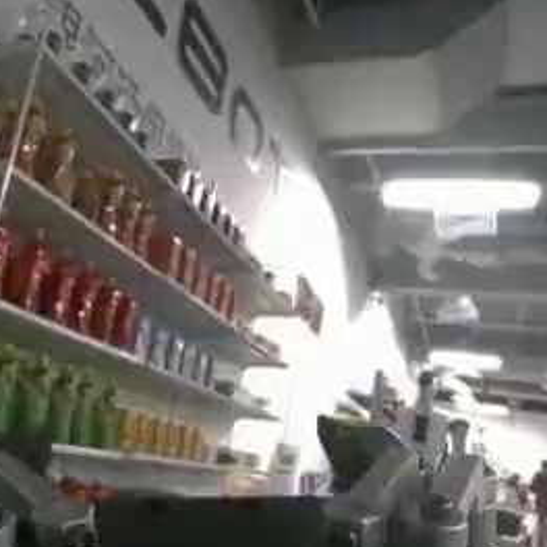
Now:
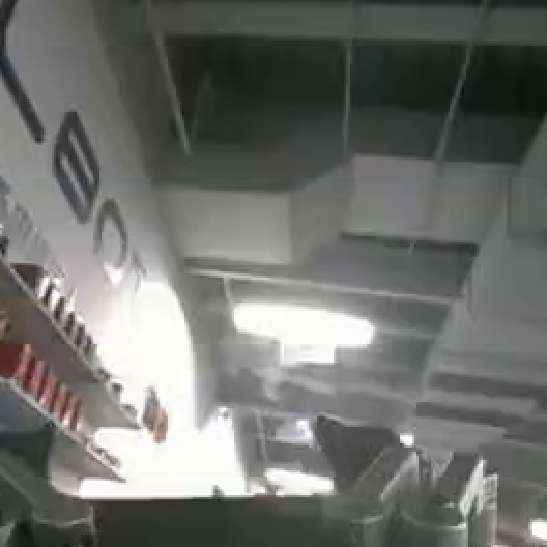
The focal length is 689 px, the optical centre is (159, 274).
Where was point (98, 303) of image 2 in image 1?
[240, 192]
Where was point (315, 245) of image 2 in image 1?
[468, 106]
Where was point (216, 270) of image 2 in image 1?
[358, 148]
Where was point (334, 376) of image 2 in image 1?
[498, 246]
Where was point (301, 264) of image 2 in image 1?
[453, 129]
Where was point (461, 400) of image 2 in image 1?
out of view
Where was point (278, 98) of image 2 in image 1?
out of view
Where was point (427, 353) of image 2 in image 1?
out of view
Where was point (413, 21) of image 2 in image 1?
out of view
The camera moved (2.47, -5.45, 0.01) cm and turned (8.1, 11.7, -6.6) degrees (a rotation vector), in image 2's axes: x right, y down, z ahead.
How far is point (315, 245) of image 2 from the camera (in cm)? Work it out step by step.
In image 1: (468, 106)
Lens distortion: small
Without the rotation = (468, 106) rotated by (-8.1, -11.7, 6.6) degrees = (317, 240)
Disparity in y = 240 - 245 = -5 px, too small to triangulate
Depth by eye ≈ 556.8 cm
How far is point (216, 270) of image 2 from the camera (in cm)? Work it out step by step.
In image 1: (358, 148)
Lens distortion: small
Without the rotation = (358, 148) rotated by (-8.1, -11.7, 6.6) degrees = (217, 264)
Disparity in y = 264 - 270 = -6 px, too small to triangulate
Depth by eye ≈ 611.4 cm
